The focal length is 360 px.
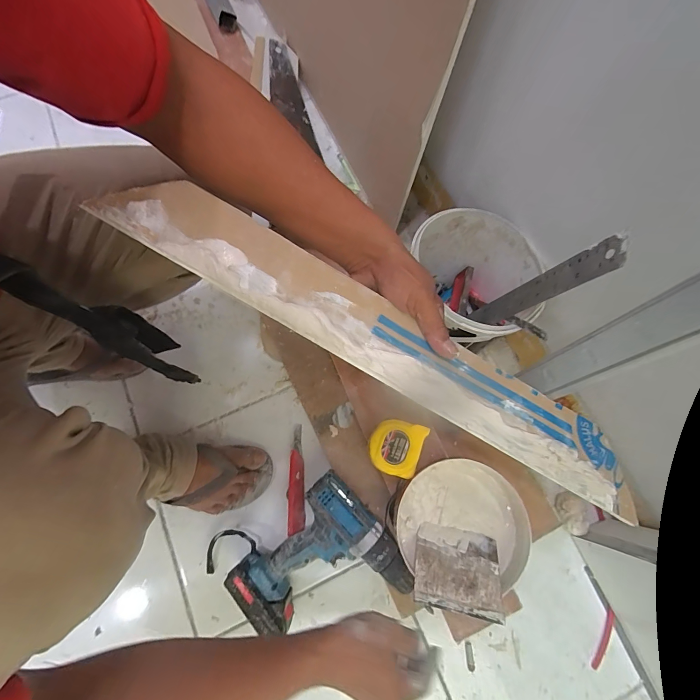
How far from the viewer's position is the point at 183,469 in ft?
1.695

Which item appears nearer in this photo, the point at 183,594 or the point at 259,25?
the point at 183,594

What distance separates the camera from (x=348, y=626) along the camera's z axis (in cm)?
35.5

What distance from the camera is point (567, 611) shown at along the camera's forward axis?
52.9 cm

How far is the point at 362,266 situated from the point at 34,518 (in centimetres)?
29.9

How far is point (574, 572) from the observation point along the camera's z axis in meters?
0.542

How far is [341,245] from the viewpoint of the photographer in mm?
356

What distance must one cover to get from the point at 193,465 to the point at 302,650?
29.7 cm

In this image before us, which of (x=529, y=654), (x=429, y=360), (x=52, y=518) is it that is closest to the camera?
(x=52, y=518)

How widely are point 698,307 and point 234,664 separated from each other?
1.504 ft

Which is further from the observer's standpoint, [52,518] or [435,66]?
[435,66]

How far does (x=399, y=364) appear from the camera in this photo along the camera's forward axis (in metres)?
0.332

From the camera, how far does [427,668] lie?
0.382 metres

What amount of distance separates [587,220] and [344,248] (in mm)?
380

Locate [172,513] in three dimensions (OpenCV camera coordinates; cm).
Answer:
(-28.0, 25.8, 56.7)

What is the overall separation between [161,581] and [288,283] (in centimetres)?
51.7

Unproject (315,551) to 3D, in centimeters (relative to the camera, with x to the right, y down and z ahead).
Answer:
(-4.9, 28.5, 50.6)

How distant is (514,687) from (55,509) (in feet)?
2.069

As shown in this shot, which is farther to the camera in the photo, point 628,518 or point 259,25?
point 259,25

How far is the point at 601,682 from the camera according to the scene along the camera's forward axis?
0.501m

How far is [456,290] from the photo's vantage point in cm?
59.8

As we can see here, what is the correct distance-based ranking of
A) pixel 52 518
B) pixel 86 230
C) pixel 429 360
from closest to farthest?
pixel 52 518, pixel 429 360, pixel 86 230

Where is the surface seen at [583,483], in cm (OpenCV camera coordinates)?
(22.4, 12.8, 34.4)
